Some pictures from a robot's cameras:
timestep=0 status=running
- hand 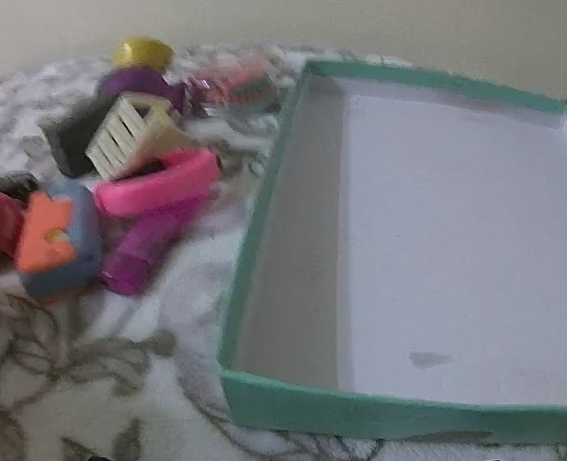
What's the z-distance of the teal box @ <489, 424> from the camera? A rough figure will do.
9 centimetres

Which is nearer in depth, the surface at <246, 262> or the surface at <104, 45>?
the surface at <246, 262>

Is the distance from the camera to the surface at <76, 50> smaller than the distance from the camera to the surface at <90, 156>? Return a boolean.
false

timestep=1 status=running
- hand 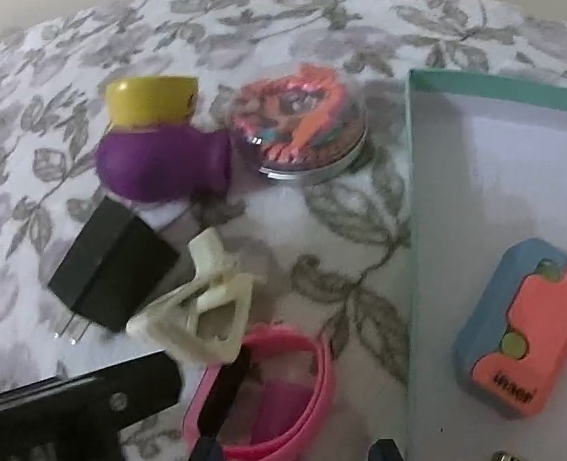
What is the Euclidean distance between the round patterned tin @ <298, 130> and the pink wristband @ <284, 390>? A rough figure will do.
12 centimetres

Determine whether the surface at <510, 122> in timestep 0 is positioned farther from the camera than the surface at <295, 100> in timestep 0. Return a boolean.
true

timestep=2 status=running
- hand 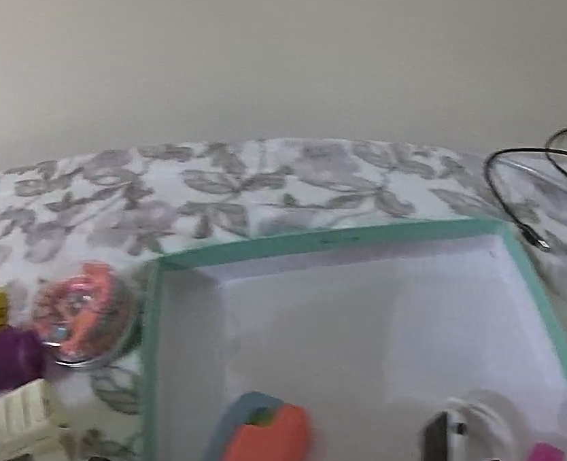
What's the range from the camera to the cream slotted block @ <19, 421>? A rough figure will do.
16 centimetres

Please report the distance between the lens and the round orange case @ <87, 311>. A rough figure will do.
23 centimetres

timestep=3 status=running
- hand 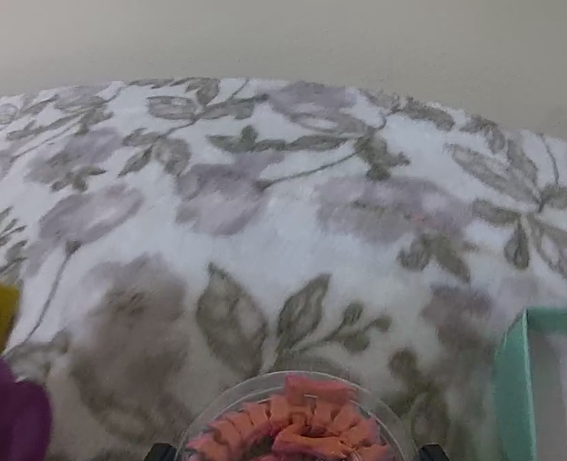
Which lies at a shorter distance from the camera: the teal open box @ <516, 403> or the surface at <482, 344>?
the teal open box @ <516, 403>

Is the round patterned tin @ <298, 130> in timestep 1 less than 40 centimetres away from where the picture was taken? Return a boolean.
true

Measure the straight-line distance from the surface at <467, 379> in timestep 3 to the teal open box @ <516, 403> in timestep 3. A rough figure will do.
3 centimetres

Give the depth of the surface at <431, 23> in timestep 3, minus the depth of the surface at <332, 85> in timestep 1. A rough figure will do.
5 centimetres

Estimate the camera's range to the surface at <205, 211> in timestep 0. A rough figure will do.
20 centimetres

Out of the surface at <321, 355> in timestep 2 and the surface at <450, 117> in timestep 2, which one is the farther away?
the surface at <450, 117> in timestep 2

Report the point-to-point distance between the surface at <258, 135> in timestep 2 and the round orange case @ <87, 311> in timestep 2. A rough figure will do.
26 centimetres

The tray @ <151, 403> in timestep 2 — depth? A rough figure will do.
19 centimetres

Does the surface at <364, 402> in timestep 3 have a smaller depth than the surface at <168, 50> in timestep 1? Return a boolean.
true

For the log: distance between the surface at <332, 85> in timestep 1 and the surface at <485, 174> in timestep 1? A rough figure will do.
9 centimetres

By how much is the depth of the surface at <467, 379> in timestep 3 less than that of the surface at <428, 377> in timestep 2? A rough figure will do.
7 centimetres

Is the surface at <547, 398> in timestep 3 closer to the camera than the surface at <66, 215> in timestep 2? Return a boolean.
true

